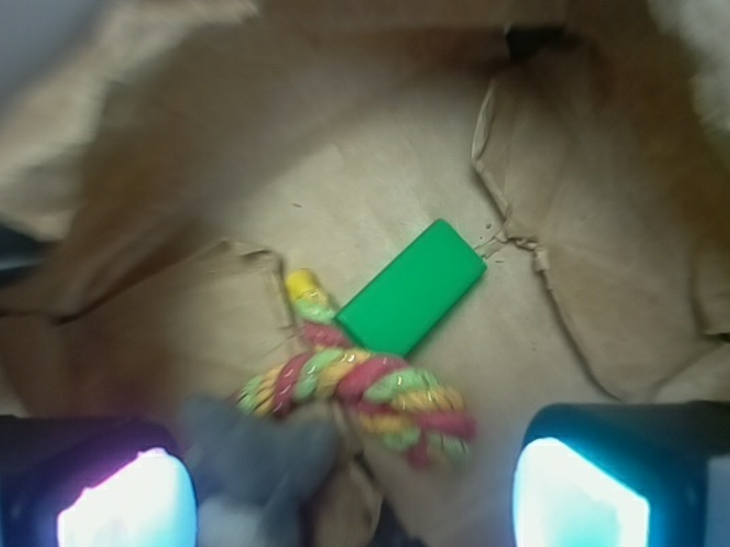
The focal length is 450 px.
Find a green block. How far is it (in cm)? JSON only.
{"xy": [397, 309], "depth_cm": 17.5}
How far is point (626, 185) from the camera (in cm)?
19.0
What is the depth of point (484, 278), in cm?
19.4
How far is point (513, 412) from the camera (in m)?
0.19
